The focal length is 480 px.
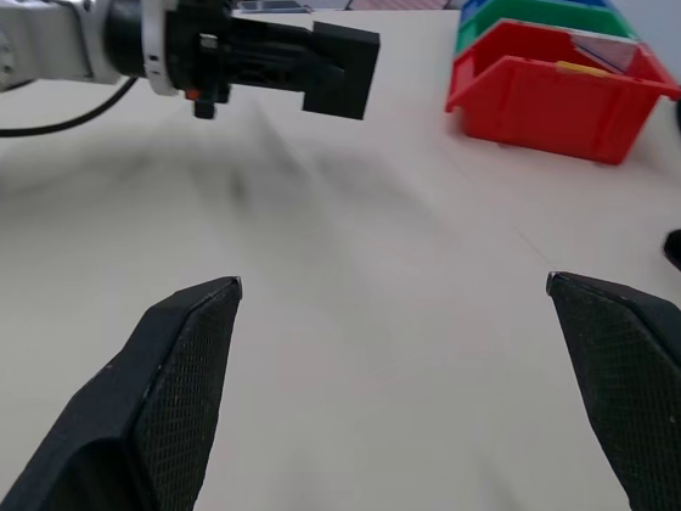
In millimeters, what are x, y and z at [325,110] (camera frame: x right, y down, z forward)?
(-10, -99, 324)

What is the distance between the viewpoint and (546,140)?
43.2 cm

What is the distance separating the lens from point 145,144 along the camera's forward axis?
378 millimetres

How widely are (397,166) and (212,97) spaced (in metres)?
0.162

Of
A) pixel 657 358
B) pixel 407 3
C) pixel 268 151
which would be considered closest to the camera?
pixel 657 358

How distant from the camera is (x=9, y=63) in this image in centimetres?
27.6

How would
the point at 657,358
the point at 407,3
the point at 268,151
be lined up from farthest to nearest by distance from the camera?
the point at 407,3, the point at 268,151, the point at 657,358

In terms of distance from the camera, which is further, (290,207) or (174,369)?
(290,207)

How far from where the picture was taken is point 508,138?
43.7 cm

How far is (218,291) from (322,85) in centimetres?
23.8

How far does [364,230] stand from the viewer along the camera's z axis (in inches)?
12.83

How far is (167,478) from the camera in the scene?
66 mm

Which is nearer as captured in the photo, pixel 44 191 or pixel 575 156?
pixel 44 191

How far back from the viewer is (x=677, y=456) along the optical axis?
0.207ft

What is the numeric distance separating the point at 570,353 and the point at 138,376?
0.079 metres

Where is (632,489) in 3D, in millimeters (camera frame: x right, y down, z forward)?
(45, 36, 73)

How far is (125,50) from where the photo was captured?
28.6 centimetres

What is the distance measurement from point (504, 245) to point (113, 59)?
281 mm

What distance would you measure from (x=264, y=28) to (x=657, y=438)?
0.287 metres

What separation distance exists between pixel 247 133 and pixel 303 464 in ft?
0.946

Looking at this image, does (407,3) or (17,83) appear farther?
(407,3)

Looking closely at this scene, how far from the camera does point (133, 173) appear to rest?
34.8 cm

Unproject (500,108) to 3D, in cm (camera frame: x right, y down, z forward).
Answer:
(14.1, -12.9, 41.6)
